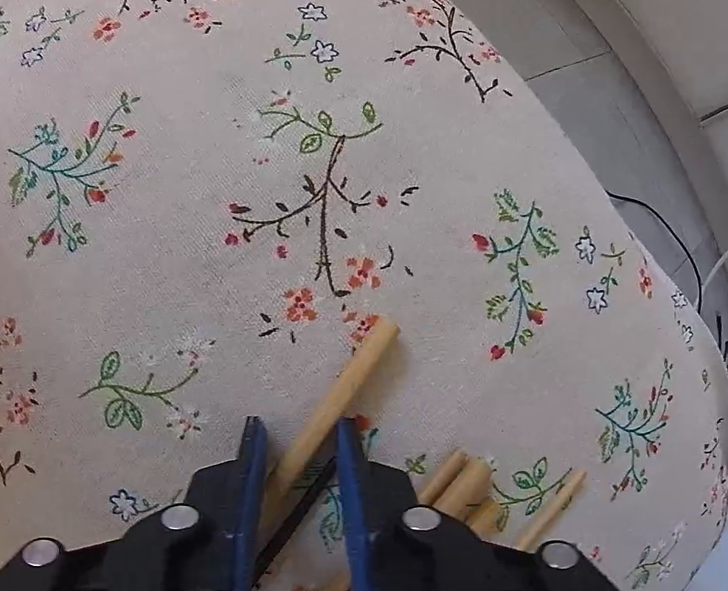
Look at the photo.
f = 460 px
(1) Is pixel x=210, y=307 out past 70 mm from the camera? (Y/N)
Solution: Y
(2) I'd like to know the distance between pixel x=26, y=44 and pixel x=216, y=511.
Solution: 16.9 cm
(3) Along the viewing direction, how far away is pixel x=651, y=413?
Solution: 15.3 cm
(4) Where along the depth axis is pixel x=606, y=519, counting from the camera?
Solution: 14.5 cm
